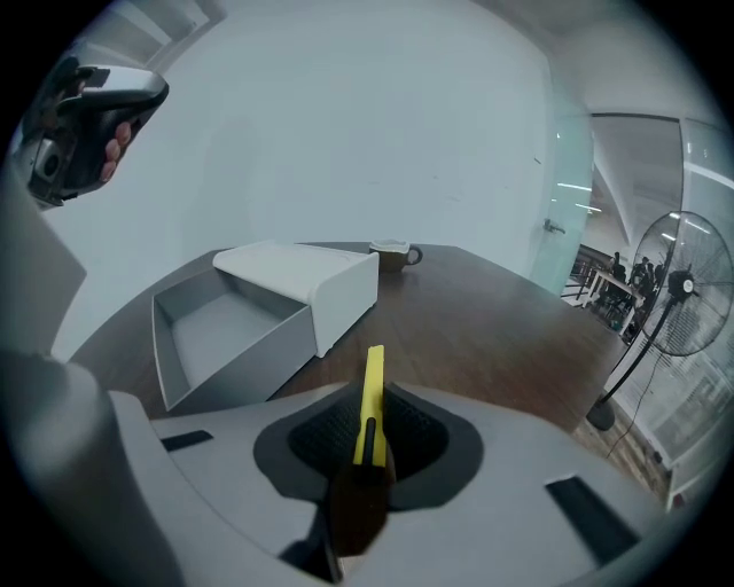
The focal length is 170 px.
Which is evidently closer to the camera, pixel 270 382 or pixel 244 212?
pixel 270 382

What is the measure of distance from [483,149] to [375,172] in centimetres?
62.8

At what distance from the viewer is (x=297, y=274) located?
19.3 cm

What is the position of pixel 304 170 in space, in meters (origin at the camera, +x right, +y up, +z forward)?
(-0.270, 0.517, 0.601)

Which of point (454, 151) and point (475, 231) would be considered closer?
point (454, 151)

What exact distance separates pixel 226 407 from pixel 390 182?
0.861m

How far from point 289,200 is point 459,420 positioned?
836 millimetres

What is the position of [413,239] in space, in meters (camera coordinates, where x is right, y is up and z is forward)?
(0.220, 0.287, 0.846)

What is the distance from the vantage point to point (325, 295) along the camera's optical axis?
16.7cm

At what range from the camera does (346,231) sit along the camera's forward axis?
2.509 ft

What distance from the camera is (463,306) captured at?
1.020 feet

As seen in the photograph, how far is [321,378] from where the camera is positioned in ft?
0.543

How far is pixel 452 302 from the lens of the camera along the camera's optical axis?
325 mm

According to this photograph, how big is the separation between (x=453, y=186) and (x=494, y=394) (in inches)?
36.74

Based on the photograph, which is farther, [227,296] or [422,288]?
[422,288]

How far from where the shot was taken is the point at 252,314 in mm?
236

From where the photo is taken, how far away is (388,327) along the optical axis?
0.249 m
